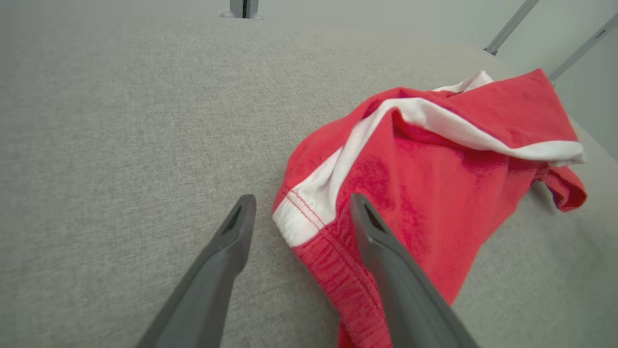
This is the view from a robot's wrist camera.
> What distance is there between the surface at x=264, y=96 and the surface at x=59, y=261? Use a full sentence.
distance from the surface at x=264, y=96 to the surface at x=59, y=261 is roughly 6.2 inches
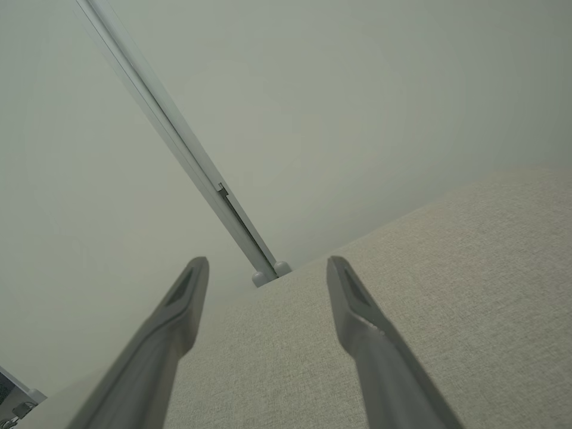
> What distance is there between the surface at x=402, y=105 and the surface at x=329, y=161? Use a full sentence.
distance from the surface at x=402, y=105 to the surface at x=329, y=161 is roughly 7.6 inches
